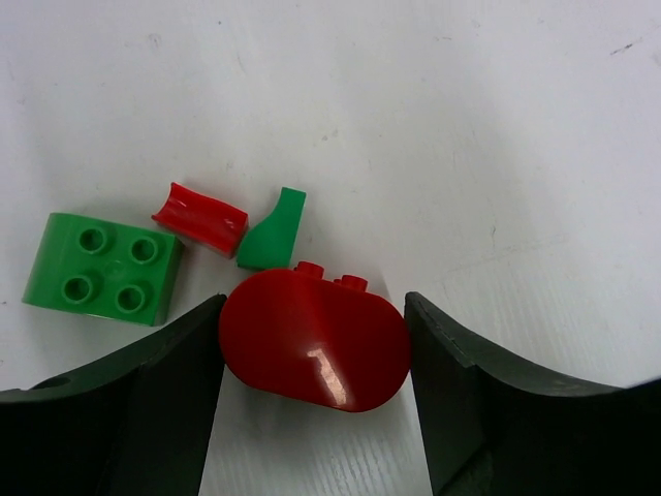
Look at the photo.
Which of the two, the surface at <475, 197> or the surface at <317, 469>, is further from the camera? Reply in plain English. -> I think the surface at <475, 197>.
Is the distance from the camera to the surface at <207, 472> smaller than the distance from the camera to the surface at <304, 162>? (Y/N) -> Y
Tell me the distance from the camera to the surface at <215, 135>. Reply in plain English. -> About 16.4 cm.
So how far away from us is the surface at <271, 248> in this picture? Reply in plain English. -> Looks like 14.7 cm.
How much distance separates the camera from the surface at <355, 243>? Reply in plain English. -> 16.8 cm from the camera.
